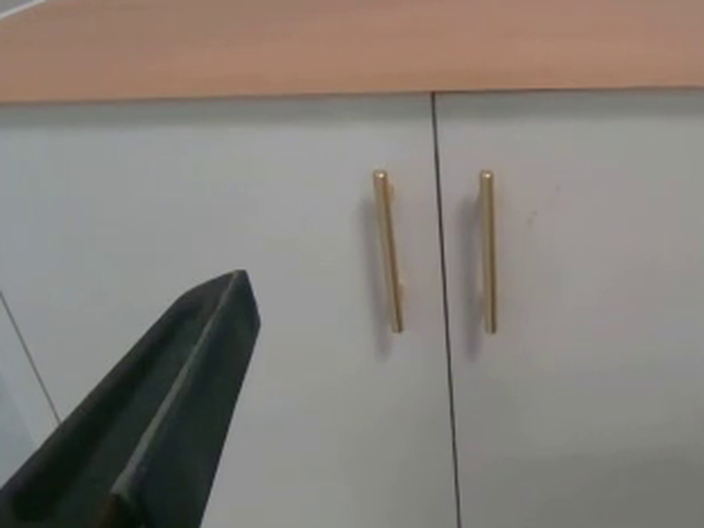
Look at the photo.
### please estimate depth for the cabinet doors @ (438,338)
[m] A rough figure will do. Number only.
0.65

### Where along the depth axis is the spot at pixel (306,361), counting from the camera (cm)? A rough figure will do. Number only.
69

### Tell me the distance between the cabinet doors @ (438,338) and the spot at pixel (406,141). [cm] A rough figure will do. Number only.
18

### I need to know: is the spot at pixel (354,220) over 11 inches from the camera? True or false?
True.

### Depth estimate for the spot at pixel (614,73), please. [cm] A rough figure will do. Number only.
50

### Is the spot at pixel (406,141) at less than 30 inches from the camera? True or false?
True.

